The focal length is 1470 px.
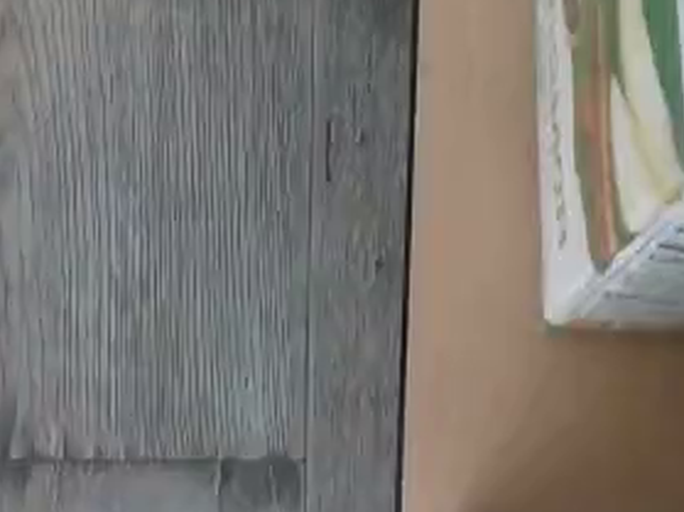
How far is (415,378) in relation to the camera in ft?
1.038

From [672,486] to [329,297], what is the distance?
12.4 cm

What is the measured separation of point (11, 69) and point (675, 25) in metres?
0.279

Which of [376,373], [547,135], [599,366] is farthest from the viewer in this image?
[376,373]

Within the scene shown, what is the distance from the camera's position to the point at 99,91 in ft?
1.359

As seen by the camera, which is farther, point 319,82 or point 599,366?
point 319,82

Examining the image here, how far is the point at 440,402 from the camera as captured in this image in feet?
1.031

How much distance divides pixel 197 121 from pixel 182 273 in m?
0.042

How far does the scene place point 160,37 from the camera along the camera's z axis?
41.6 cm

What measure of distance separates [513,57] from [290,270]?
0.103 metres

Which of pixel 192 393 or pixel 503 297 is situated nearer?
pixel 503 297

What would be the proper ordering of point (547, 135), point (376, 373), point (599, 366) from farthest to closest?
point (376, 373) > point (599, 366) > point (547, 135)

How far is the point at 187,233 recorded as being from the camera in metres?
0.405

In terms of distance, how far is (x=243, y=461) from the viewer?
0.393 m

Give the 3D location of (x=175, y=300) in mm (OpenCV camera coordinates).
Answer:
(-45, 12, 402)

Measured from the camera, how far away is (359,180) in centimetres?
40.5

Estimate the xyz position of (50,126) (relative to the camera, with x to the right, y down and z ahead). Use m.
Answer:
(-0.078, -0.035, 0.413)

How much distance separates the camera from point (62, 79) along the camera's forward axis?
415mm

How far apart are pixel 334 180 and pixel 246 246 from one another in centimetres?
3.0

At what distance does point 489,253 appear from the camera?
0.319 metres

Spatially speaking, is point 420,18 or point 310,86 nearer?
point 420,18

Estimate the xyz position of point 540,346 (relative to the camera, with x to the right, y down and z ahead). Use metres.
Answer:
(0.043, 0.019, 0.314)
